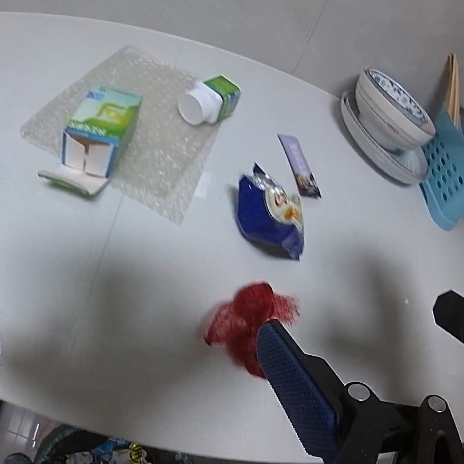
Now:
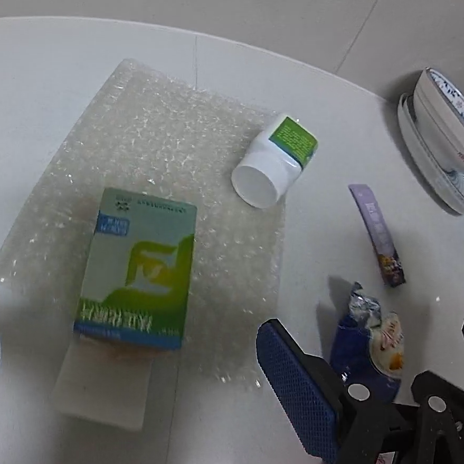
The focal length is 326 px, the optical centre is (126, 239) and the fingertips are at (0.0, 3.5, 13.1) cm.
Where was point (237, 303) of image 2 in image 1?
[171, 160]
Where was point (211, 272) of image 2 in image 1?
[155, 149]
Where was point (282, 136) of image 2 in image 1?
[213, 82]
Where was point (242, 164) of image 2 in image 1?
[185, 94]
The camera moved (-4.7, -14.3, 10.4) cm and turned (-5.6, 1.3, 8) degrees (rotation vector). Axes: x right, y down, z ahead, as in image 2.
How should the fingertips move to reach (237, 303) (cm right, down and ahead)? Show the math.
Same point in image 1: (171, 160)
Lens distortion: small
With the camera's turn undone = (171, 160) rotated by (5.6, -1.3, -8) degrees = (151, 120)
Parallax in y = 120 - 303 = -183 px
Pixels from centre = 120 - 239 = -119 px
Depth = (focal length * move down - pixels from centre * move ahead) / parallax = (326 * (-14.3) - (-119) * 10.4) / (-183) = (-4661.8 - (-1237.6)) / (-183) = -3424.2 / (-183) = 18.7 cm
Right of the camera: about 6.7 cm
Down from the camera: about 3.9 cm
Offset = (right, down, depth) - fingertips = (6.7, 3.9, 18.7) - (0.0, 3.5, 13.1) = (6.7, 0.4, 5.6) cm
Is that point where the fingertips would close? no
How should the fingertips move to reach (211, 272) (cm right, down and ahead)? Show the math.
Same point in image 1: (155, 149)
Lens distortion: small
With the camera's turn undone = (155, 149) rotated by (5.6, -1.3, -8) degrees = (133, 111)
Parallax in y = 111 - 272 = -161 px
Pixels from centre = 111 - 239 = -128 px
Depth = (focal length * move down - pixels from centre * move ahead) / parallax = (326 * (-14.3) - (-128) * 10.4) / (-161) = (-4661.8 - (-1331.2)) / (-161) = -3330.6 / (-161) = 20.7 cm
Right of the camera: about 5.6 cm
Down from the camera: about 2.1 cm
Offset = (right, down, depth) - fingertips = (5.6, 2.1, 20.7) - (0.0, 3.5, 13.1) = (5.6, -1.4, 7.6) cm
Is that point where the fingertips would close? no
